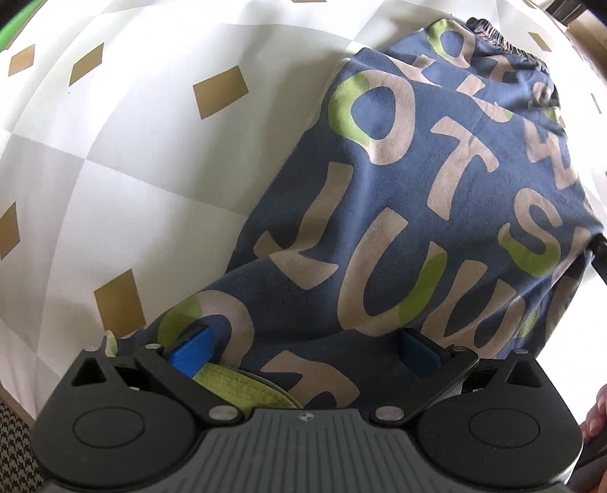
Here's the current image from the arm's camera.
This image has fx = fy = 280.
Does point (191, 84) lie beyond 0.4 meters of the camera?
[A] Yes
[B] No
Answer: B
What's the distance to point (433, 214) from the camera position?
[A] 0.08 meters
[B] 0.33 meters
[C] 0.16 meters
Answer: C
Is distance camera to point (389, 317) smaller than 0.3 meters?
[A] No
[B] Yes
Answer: B
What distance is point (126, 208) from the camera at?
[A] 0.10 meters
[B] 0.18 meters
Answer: B
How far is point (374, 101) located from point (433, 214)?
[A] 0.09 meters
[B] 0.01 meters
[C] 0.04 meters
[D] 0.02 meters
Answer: A
